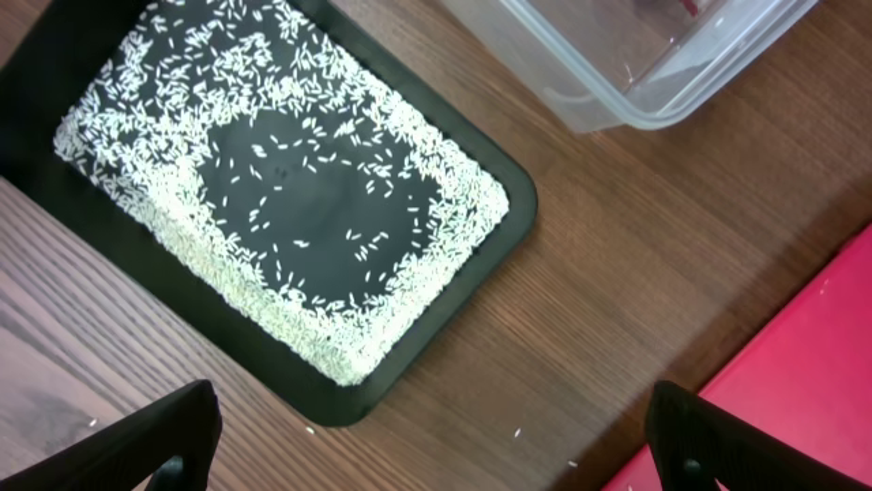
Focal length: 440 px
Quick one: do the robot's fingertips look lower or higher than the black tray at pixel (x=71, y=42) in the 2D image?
The robot's fingertips are lower in the 2D image.
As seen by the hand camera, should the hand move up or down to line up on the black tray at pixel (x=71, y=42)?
It has to go up to point at the black tray.
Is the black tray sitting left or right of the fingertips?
My answer: left.
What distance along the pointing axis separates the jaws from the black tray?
8.2 inches from the fingertips.
